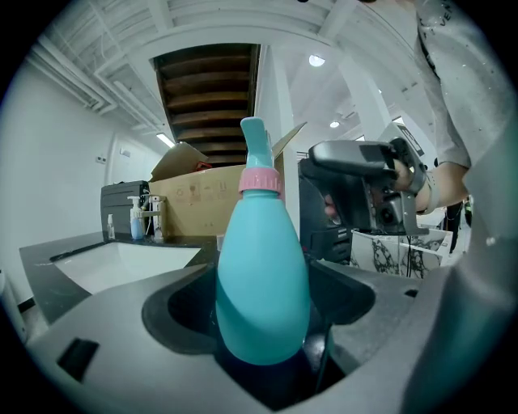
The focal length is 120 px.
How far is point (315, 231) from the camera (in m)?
0.879
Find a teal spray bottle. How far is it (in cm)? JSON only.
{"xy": [263, 268], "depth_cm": 6.1}
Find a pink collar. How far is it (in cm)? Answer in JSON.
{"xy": [261, 182], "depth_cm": 7.5}
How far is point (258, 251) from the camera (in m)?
0.064
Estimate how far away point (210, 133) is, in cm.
168.3
